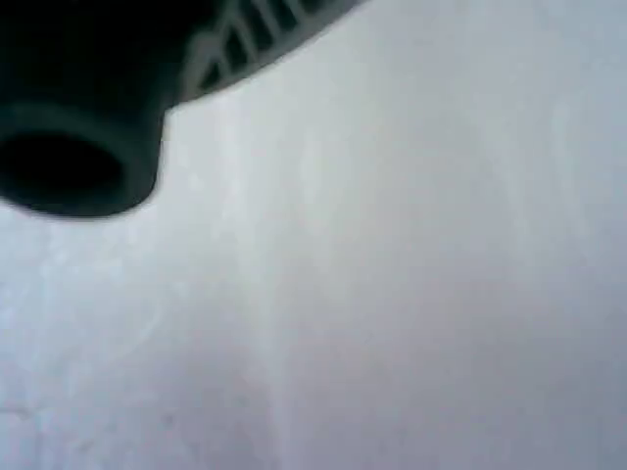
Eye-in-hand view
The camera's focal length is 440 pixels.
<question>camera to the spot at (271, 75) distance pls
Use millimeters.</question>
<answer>211 millimeters</answer>
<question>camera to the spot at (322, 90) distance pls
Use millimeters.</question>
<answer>210 millimeters</answer>
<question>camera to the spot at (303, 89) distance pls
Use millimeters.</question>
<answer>211 millimeters</answer>
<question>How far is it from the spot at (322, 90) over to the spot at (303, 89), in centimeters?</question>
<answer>0.9 centimeters</answer>
